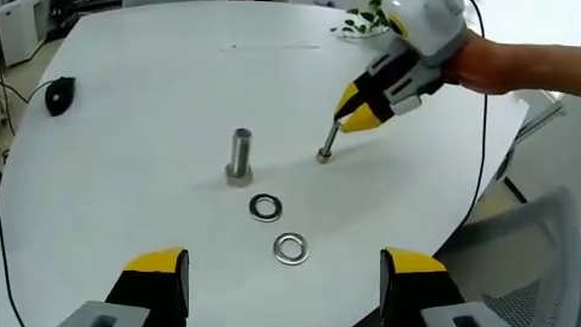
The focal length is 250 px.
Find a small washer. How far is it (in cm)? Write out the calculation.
Position in the image: (258, 198)
Edges: (249, 207), (282, 207)
Size in pixels = 282 − 249 = 33 px
Actual size ≈ 3.6 cm
Depth = focal length × actual size ÷ size in pixels = 250 × 3.6 ÷ 33 = 27.3 cm
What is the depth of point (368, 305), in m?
0.20
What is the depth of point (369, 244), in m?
0.26
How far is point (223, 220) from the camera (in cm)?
25.3
